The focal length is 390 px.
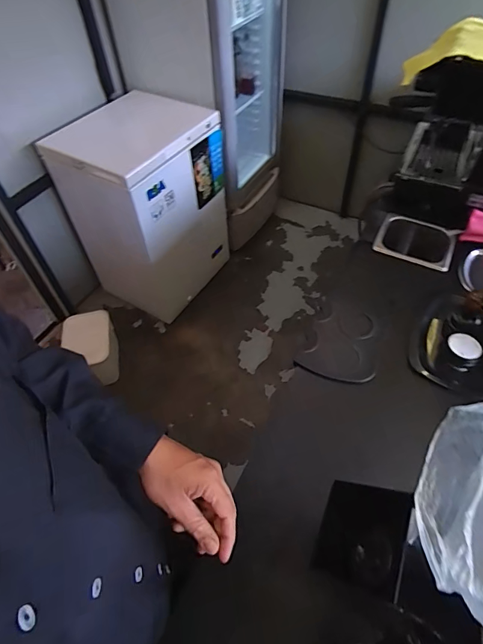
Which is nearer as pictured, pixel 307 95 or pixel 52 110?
pixel 52 110

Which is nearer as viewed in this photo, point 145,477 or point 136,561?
point 136,561

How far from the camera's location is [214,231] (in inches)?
82.36

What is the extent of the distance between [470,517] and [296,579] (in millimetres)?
476

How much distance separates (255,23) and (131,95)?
68.6 centimetres

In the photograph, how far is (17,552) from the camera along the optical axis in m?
0.228

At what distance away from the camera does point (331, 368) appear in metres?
0.764

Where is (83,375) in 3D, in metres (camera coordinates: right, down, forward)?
(-0.193, 0.063, 0.480)

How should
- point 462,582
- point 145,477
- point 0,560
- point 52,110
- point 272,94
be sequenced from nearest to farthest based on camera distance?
point 0,560
point 462,582
point 145,477
point 52,110
point 272,94

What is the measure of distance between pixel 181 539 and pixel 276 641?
0.199m

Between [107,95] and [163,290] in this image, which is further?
[163,290]

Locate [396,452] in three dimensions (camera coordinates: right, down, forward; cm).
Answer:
(27.8, 23.0, 71.5)

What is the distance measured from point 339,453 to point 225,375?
3.562ft

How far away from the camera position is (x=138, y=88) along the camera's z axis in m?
1.651

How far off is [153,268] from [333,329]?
1.535m

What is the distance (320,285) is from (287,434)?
4.682 feet

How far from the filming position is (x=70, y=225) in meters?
1.815

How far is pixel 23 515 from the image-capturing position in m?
0.241

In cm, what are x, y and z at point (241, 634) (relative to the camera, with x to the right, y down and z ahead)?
(0.0, 46.6, 62.6)

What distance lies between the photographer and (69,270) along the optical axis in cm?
205.4

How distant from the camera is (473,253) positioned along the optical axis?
0.920 m

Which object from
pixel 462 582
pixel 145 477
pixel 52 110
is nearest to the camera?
pixel 462 582

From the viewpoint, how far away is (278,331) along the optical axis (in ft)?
6.372
